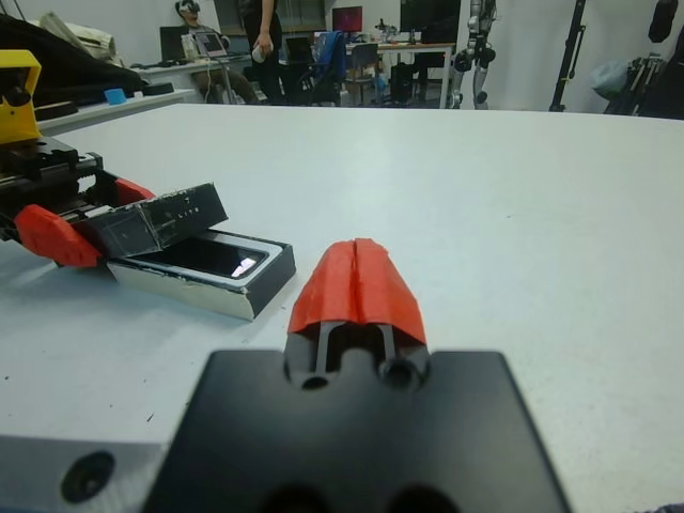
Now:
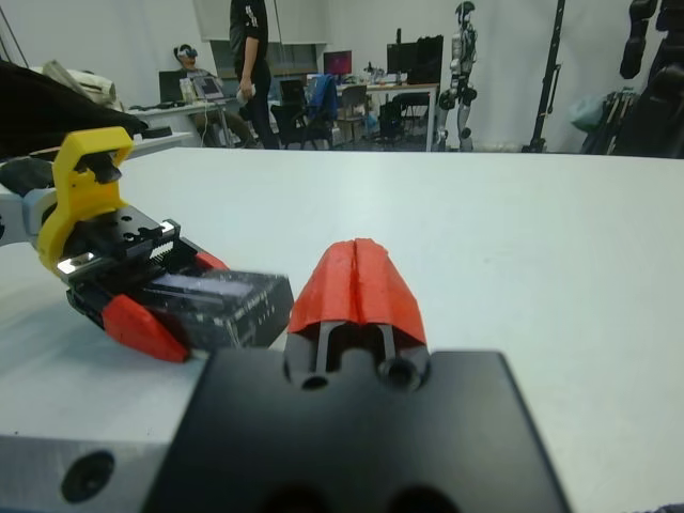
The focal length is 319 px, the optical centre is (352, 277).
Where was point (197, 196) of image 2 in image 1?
[195, 153]
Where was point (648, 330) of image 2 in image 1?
out of view
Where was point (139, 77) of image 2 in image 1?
[139, 33]
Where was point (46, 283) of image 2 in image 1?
hidden
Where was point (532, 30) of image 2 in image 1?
out of view
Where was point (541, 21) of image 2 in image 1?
out of view
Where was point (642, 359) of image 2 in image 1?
out of view
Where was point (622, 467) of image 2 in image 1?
out of view
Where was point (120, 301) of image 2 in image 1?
moved
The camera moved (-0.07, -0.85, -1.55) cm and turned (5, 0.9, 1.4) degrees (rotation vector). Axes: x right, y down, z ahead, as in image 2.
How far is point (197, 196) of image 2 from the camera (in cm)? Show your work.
Match in image 1: (195, 153)
Lens distortion: small
With the camera's turn undone = (195, 153) rotated by (-5, -0.9, -1.4) degrees = (191, 187)
Disparity in y = 187 - 196 = -9 px, too small to triangulate
Depth by eye ~ 47.1 cm
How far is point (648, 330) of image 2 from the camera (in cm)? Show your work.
Match in image 1: out of view, so can't triangulate
Depth by eye ~ 18.5 cm
